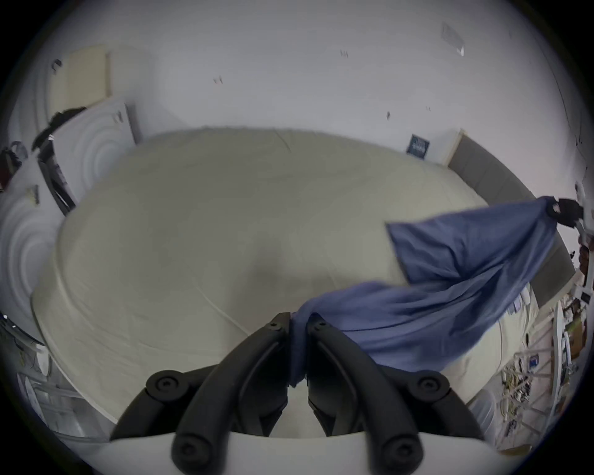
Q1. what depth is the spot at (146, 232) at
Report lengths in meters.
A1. 0.33 metres.

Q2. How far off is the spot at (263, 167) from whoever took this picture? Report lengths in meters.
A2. The depth is 0.56 metres.

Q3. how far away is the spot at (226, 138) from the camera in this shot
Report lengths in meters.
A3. About 0.79 metres.

